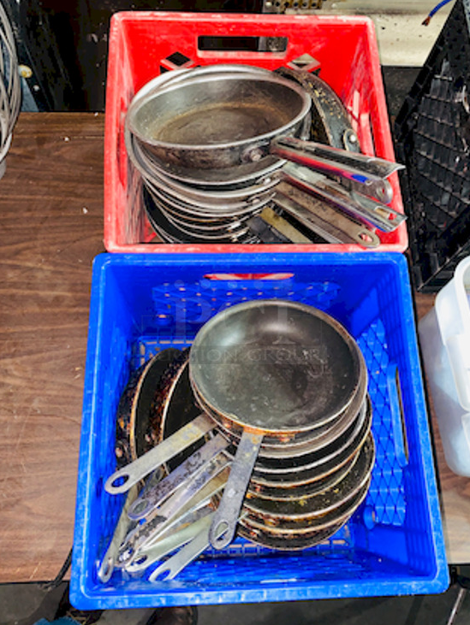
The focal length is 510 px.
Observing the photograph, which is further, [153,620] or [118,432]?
[153,620]

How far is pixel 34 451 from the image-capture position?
82 centimetres

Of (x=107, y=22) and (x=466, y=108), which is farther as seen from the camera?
(x=107, y=22)

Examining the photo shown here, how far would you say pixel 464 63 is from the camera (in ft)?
2.50

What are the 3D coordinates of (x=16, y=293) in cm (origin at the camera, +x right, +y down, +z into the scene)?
(-39, -3, 92)

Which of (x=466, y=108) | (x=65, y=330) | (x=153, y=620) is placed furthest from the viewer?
(x=153, y=620)

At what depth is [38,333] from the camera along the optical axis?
90 cm

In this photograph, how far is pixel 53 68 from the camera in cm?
117

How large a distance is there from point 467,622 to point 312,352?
3.70ft

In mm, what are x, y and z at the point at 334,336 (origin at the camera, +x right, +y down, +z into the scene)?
(150, 36, 775)

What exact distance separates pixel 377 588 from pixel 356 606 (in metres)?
0.96

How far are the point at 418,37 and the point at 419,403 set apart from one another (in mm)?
1088

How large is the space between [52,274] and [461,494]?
0.79 meters

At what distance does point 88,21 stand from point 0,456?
3.79 feet

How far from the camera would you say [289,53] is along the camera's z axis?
3.02 ft

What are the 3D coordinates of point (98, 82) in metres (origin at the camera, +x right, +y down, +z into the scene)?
(-0.38, -0.64, 1.44)

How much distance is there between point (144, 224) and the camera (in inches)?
39.3

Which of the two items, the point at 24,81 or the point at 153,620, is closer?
the point at 24,81

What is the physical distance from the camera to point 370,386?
34.7 inches

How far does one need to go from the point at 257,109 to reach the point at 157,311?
1.27ft

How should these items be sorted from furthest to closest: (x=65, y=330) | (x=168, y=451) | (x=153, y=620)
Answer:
(x=153, y=620) > (x=65, y=330) > (x=168, y=451)

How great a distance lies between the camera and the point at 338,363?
29.8 inches

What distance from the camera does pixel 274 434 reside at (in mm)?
634
